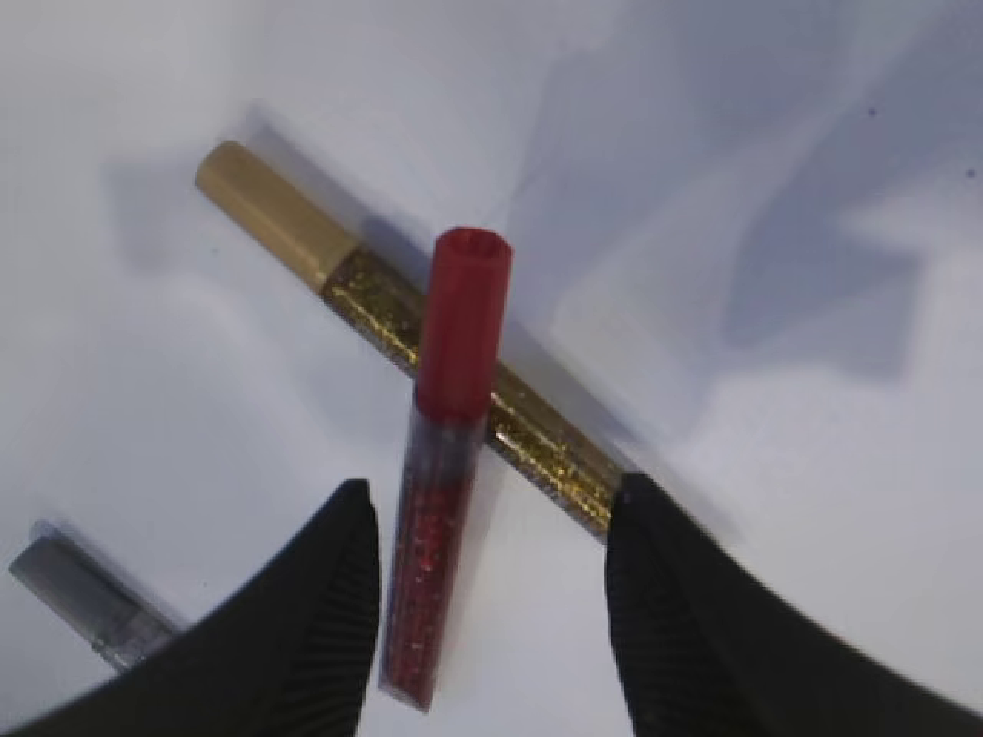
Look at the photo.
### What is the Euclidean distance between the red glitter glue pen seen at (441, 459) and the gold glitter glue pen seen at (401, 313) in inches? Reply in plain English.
The distance from the red glitter glue pen seen at (441, 459) to the gold glitter glue pen seen at (401, 313) is 1.1 inches.

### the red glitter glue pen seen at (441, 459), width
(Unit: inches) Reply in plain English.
The real-world width of the red glitter glue pen seen at (441, 459) is close to 0.6 inches.

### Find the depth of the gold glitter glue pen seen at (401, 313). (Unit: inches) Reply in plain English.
The gold glitter glue pen seen at (401, 313) sits 5.7 inches from the camera.

